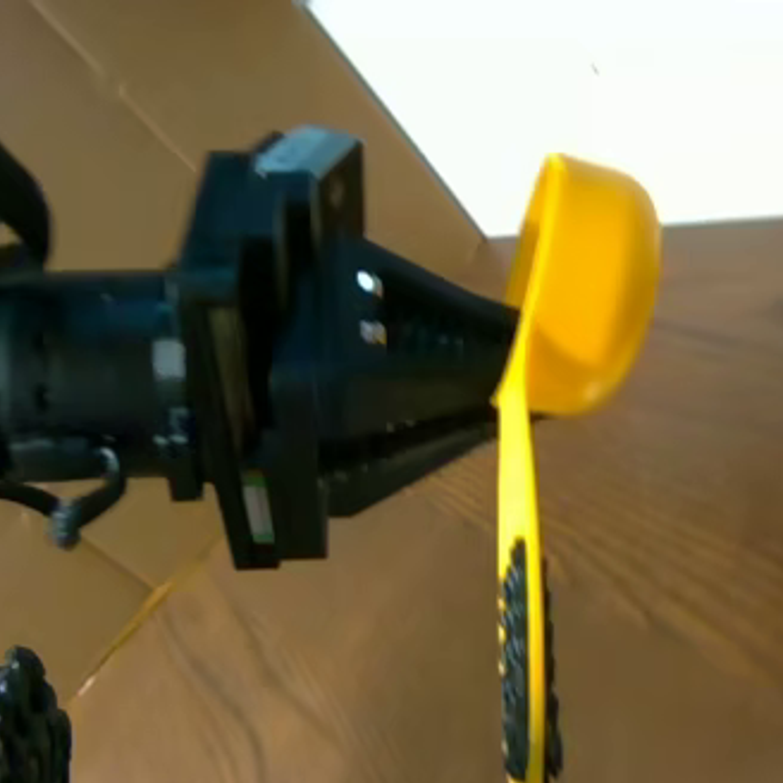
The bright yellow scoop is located 10 centimeters from the end effector's fingertips.
